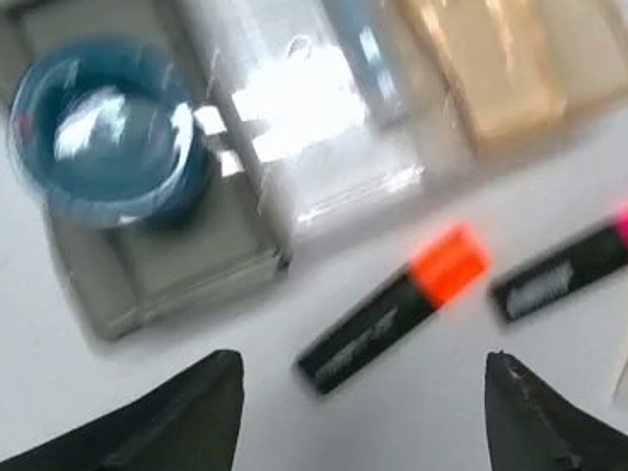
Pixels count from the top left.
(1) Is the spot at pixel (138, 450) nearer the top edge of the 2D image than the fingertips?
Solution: No.
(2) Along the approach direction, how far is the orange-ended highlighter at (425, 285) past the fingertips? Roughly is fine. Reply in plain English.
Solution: About 121 mm along the axis.
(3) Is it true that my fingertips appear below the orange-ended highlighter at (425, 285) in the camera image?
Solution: Yes.
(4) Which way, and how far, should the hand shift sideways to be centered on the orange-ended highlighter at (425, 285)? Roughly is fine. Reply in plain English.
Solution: 24 mm to the right to line up with the orange-ended highlighter at (425, 285).
